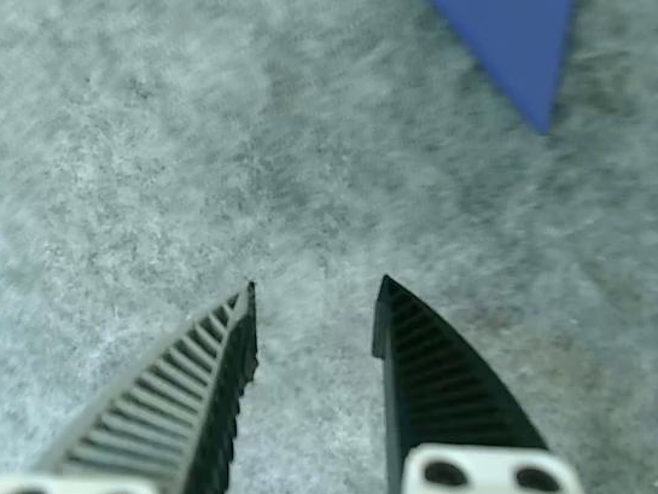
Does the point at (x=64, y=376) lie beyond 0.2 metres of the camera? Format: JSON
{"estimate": false}

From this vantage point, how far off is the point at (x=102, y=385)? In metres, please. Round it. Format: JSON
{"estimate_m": 0.15}

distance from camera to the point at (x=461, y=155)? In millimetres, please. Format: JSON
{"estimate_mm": 129}

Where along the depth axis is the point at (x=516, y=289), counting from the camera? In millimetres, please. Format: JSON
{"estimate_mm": 141}

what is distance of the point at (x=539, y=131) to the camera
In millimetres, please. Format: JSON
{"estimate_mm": 121}

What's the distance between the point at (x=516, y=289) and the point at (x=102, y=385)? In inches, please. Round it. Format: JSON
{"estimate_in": 5}

